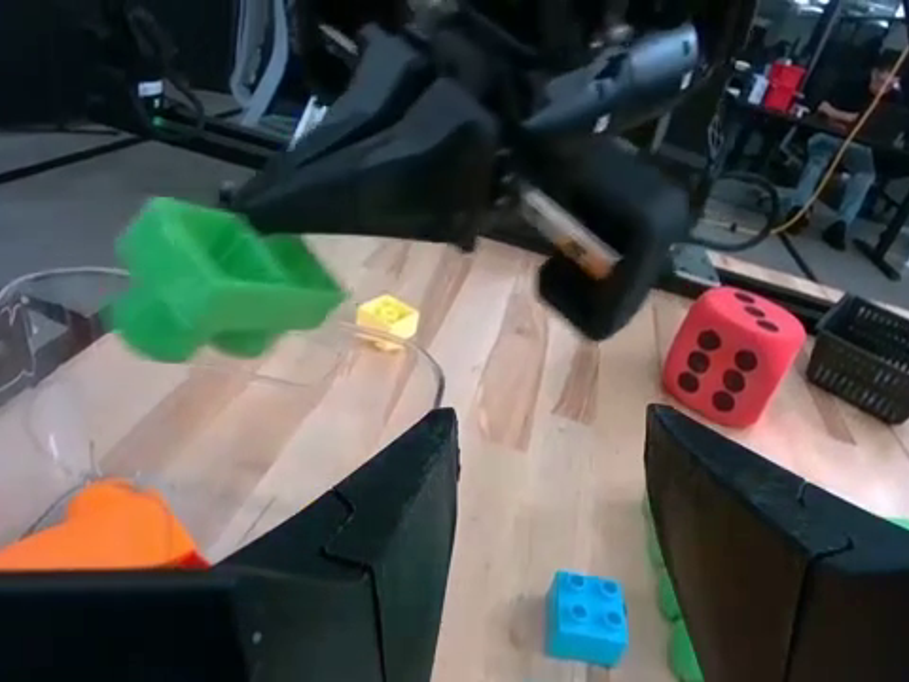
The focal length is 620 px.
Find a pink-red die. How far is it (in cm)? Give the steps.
Position in the image: (741, 338)
Opposite edges: (680, 329), (779, 382)
Span in pixels = √((779 - 680)² + (382 - 329)²) = 112 px
True span ≈ 7.8 cm
Distance = focal length · true span / span in pixels = 620 · 7.8 / 112 = 43.2 cm
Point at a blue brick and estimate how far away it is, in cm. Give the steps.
Position in the image: (589, 626)
Opposite edges: (549, 612), (627, 626)
Span in pixels = √((627 - 549)² + (626 - 612)²) = 79 px
True span ≈ 3.5 cm
Distance = focal length · true span / span in pixels = 620 · 3.5 / 79 = 27.5 cm
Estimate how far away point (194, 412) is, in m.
0.348
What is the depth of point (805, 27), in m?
3.609
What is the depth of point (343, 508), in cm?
7.0
